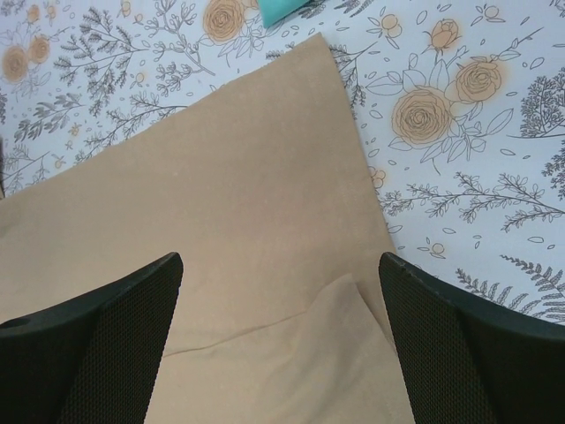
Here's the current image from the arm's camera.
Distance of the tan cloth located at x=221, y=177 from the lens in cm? About 29.6 cm.
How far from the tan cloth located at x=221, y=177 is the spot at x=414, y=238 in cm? About 16.2 cm.
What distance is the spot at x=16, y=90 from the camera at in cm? About 37.9 cm.
